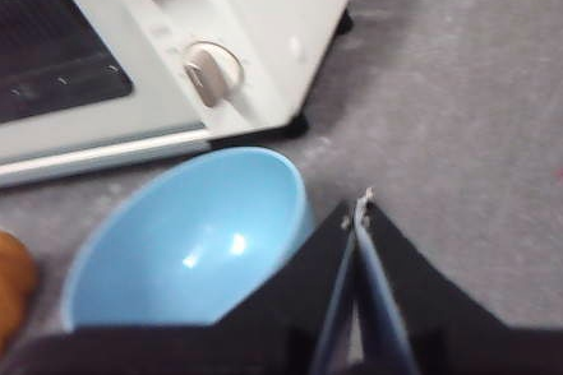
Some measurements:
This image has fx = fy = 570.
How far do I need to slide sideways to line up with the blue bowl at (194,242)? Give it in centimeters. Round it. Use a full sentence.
Taken left-right from the claw, the blue bowl is located 9cm to the left.
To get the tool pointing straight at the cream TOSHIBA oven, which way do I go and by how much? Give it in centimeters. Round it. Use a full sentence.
For a straight-on approach to the cream TOSHIBA oven, shift the end effector 12cm to the left and 1cm up.
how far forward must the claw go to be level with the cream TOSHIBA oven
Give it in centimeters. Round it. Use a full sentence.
The remaining forward travel before the fingers are even with the cream TOSHIBA oven is 21cm.
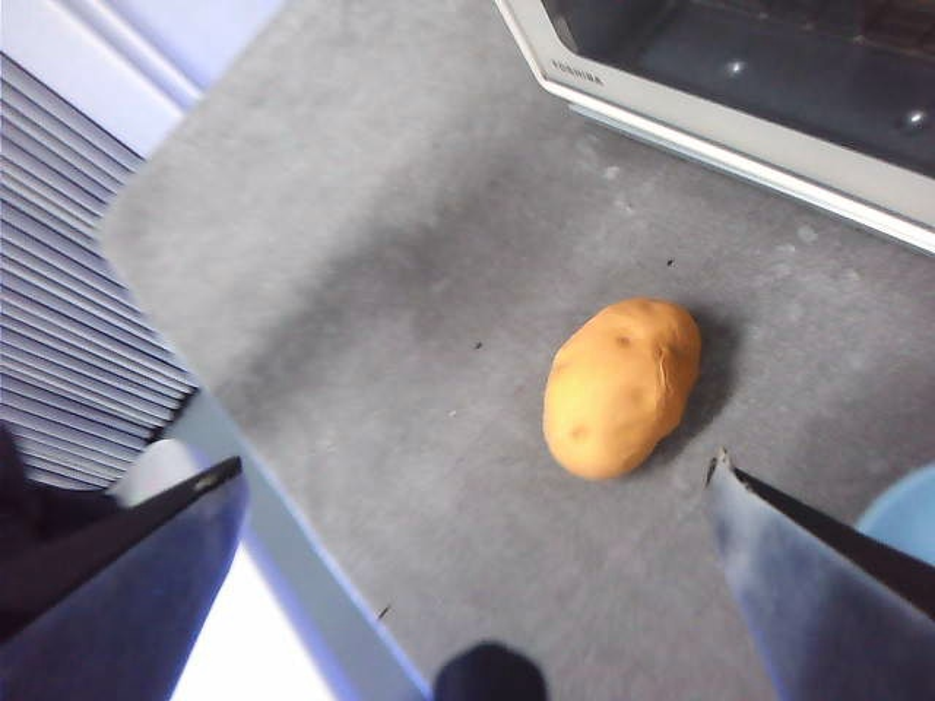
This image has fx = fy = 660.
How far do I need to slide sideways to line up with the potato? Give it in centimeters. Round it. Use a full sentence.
Taken left-right from the claw, the potato is located 6cm to the right.
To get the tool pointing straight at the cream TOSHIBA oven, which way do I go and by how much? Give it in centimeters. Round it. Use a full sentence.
For a straight-on approach to the cream TOSHIBA oven, shift the end effector 13cm to the right and 7cm up.
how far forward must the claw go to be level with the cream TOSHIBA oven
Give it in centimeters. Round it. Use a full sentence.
The remaining forward travel before the fingers are even with the cream TOSHIBA oven is 18cm.
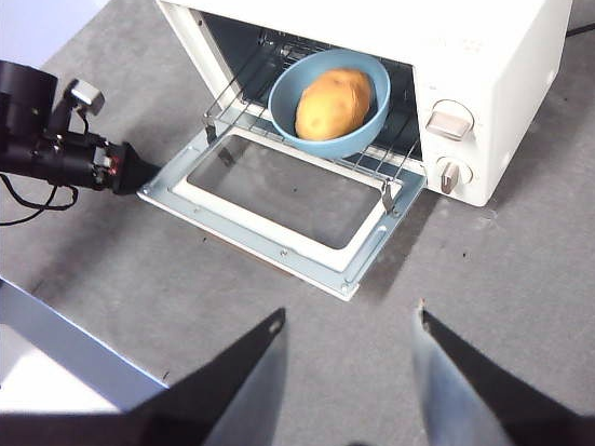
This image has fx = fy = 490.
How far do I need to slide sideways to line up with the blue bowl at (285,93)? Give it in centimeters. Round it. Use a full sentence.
Taken left-right from the claw, the blue bowl is located 6cm to the left.
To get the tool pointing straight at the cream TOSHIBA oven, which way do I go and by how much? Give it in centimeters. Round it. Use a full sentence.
For a straight-on approach to the cream TOSHIBA oven, shift the end effector 9cm to the right and 7cm up.
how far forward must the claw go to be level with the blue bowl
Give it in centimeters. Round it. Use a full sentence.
The remaining forward travel before the fingers are even with the blue bowl is 37cm.
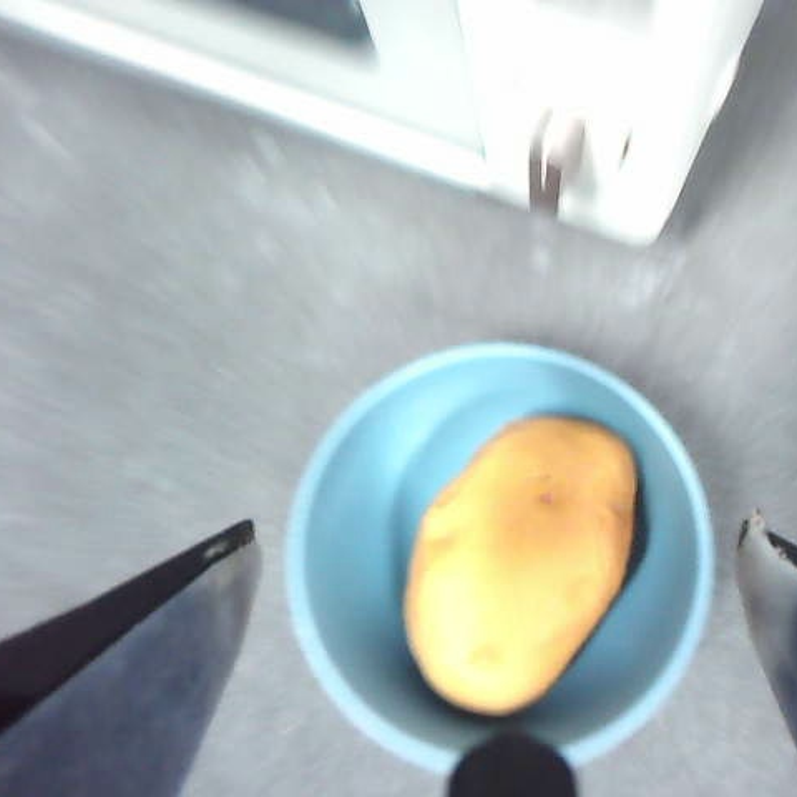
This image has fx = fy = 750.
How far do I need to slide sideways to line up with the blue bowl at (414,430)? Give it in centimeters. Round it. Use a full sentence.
Taken left-right from the claw, the blue bowl is located 3cm to the left.
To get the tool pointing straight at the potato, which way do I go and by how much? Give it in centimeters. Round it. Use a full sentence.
For a straight-on approach to the potato, shift the end effector 1cm to the right and 5cm down.
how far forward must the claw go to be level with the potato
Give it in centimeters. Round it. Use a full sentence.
The remaining forward travel before the fingers are even with the potato is 7cm.
